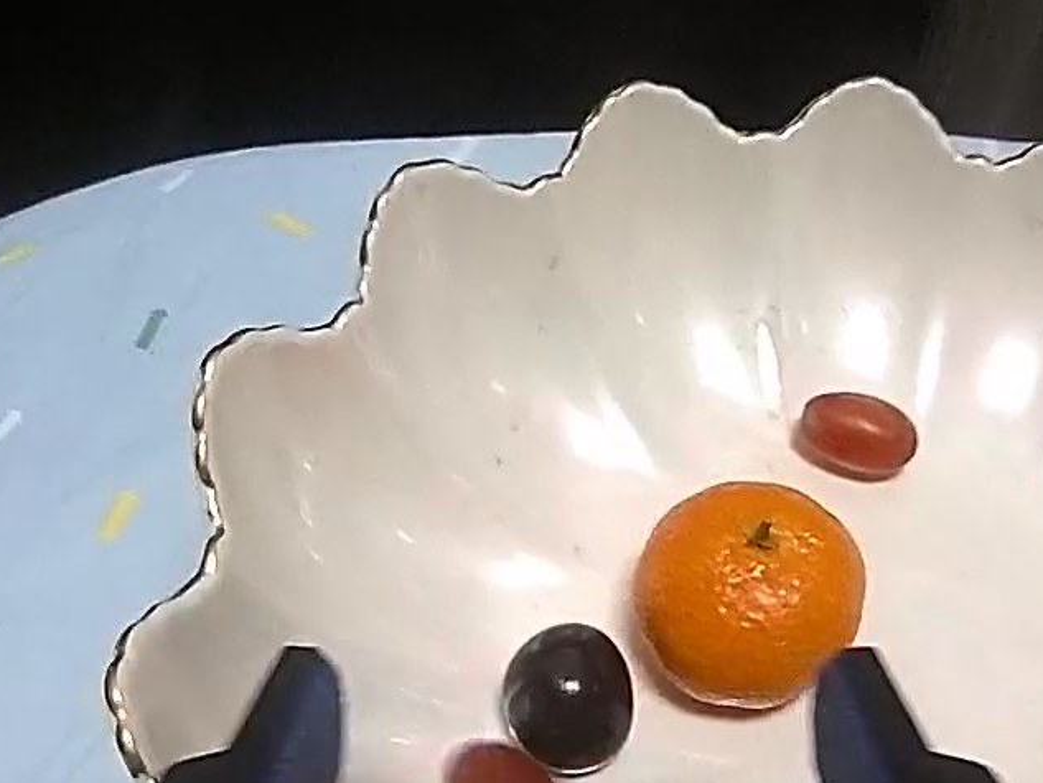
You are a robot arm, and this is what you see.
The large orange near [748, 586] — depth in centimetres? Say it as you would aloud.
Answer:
eighteen centimetres
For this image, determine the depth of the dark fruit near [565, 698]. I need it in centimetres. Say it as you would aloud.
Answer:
eighteen centimetres
